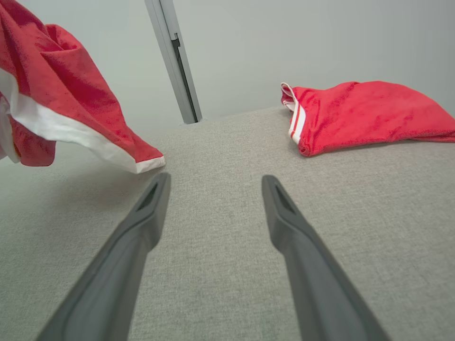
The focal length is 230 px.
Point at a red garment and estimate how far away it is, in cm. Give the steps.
Location: (355, 114)
Opposite edges: (291, 119), (451, 117)
Span in pixels = sqrt((451 - 291)^2 + (119 - 117)^2) = 160 px
Physical span: about 20.3 cm
Distance = focal length * physical span / span in pixels = 230 * 20.3 / 160 = 29.2 cm
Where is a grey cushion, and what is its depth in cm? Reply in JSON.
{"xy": [408, 204], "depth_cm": 21.5}
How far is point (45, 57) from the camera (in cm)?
20.0
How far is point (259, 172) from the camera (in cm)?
28.7
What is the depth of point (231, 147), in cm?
34.7
